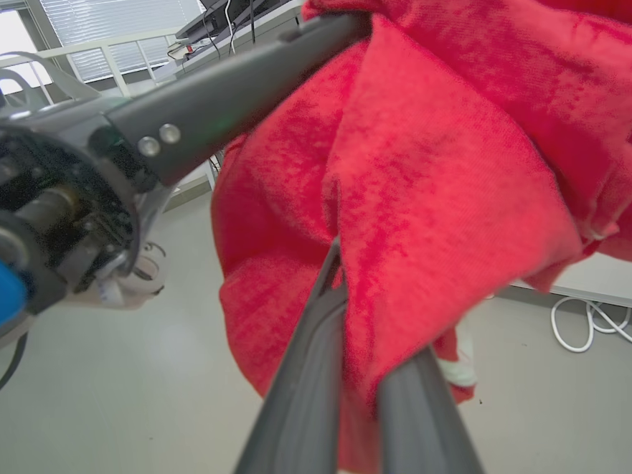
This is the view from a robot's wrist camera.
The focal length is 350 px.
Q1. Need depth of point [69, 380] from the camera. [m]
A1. The camera is 1.163 meters from point [69, 380].

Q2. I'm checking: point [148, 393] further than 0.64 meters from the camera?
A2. Yes.

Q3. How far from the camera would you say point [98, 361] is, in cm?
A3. Depth: 121.2 centimeters.

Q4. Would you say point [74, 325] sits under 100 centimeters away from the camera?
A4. No.

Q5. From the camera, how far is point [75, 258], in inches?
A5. Point [75, 258] sits about 3.1 inches away.

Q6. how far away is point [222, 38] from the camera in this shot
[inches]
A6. Looks like 47.7 inches.

